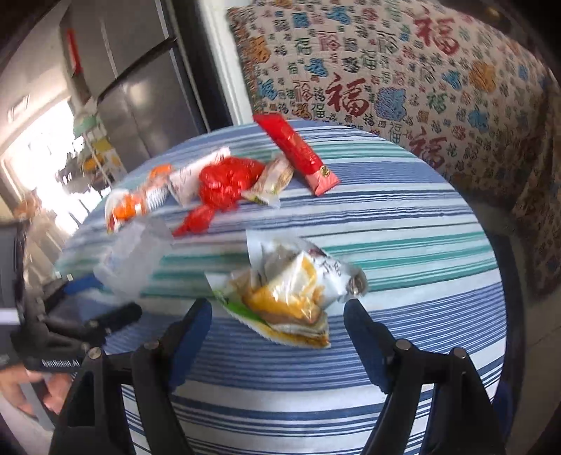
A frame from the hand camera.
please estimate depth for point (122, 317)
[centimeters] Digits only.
12.8
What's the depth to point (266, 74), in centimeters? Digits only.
48.5
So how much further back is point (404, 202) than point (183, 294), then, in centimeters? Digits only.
3.1
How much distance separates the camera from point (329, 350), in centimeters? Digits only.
12.8
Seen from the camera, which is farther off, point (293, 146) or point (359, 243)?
point (293, 146)
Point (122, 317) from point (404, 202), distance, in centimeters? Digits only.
29.1
